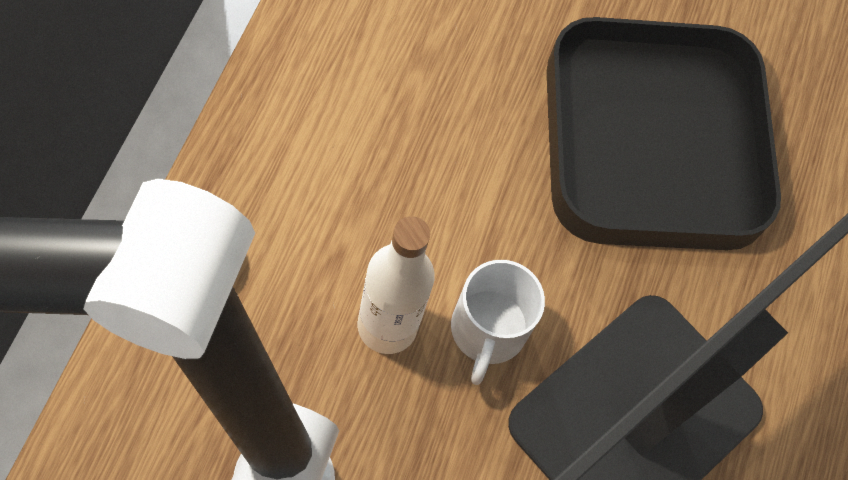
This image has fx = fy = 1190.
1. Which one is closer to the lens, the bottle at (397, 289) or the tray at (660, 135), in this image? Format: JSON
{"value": "bottle"}
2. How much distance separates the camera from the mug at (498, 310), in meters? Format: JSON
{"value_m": 1.19}
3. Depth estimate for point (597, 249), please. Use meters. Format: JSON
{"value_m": 1.23}
